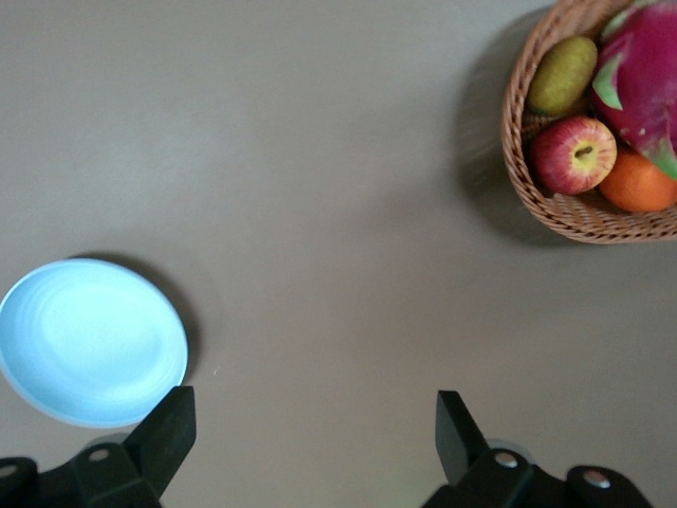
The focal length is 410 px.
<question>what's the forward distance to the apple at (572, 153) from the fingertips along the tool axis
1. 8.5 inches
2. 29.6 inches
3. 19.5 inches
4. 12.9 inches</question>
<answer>1.</answer>
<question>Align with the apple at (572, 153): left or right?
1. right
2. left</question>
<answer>1.</answer>
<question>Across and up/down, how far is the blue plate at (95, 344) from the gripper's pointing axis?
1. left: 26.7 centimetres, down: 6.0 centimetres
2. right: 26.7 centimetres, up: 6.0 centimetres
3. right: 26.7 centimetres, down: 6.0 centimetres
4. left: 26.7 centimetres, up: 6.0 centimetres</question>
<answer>1.</answer>
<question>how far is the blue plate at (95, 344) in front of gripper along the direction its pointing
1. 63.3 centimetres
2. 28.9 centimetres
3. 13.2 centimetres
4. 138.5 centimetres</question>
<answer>2.</answer>
